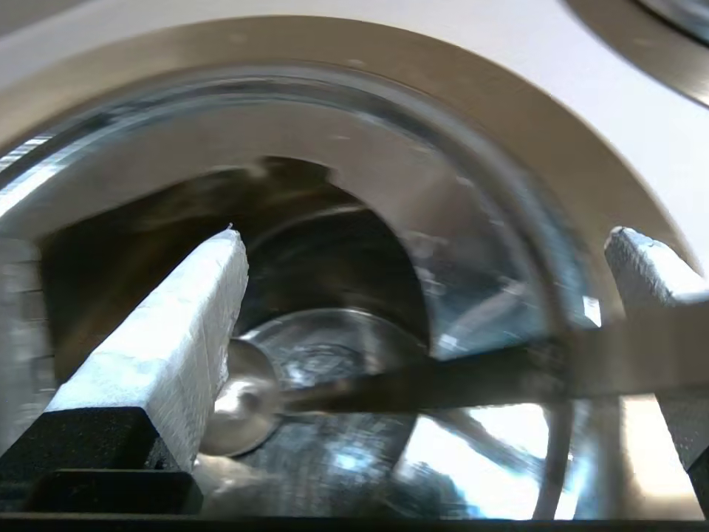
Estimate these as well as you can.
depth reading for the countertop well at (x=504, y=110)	186 mm.
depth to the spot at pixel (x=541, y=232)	158 mm.
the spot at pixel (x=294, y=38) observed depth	212 mm.
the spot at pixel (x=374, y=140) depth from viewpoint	185 mm.
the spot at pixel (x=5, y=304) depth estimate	155 mm.
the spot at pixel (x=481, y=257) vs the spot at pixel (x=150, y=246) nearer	The spot at pixel (x=481, y=257).
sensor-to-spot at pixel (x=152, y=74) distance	207 mm.
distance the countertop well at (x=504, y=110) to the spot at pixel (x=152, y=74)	146 mm.
